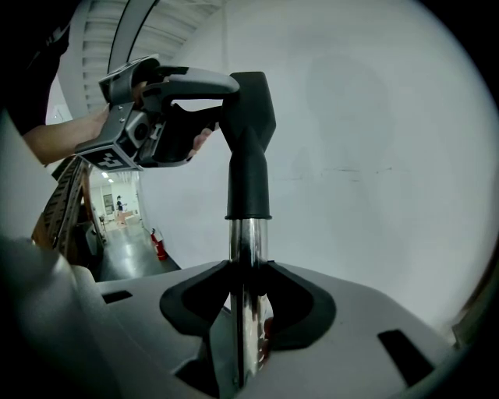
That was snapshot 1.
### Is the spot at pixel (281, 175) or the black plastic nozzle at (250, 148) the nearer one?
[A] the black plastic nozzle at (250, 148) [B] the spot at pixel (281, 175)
[A] the black plastic nozzle at (250, 148)

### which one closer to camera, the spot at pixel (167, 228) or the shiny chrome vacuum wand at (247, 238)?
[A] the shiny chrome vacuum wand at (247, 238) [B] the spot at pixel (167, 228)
[A] the shiny chrome vacuum wand at (247, 238)

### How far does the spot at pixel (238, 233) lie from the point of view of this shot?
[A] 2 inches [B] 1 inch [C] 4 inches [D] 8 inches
[C] 4 inches

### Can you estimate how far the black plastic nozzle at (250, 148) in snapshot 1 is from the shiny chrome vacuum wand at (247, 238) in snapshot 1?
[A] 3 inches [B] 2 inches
[A] 3 inches

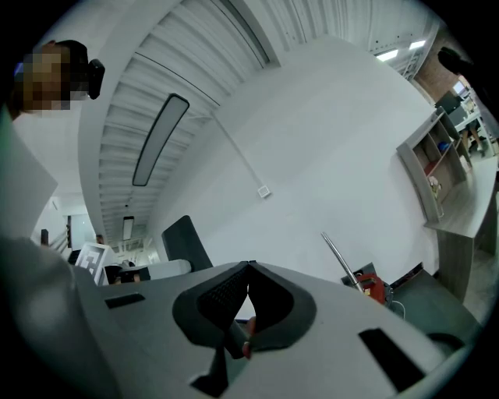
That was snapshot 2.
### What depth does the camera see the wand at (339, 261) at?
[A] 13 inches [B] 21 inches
[B] 21 inches

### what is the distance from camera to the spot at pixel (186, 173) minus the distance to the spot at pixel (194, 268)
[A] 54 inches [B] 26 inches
[A] 54 inches

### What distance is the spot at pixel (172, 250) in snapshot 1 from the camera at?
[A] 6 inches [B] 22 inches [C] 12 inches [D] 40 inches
[D] 40 inches

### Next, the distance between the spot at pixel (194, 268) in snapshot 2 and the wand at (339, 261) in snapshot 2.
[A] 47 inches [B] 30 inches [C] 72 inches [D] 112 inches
[B] 30 inches

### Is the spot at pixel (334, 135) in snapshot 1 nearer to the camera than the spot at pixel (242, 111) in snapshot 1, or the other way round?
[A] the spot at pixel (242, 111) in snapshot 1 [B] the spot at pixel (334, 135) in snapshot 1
[A] the spot at pixel (242, 111) in snapshot 1

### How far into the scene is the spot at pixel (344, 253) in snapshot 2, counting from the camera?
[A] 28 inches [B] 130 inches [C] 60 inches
[A] 28 inches

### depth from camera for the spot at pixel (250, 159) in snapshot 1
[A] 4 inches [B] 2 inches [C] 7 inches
[A] 4 inches

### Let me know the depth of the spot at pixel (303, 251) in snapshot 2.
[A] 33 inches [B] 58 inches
[A] 33 inches

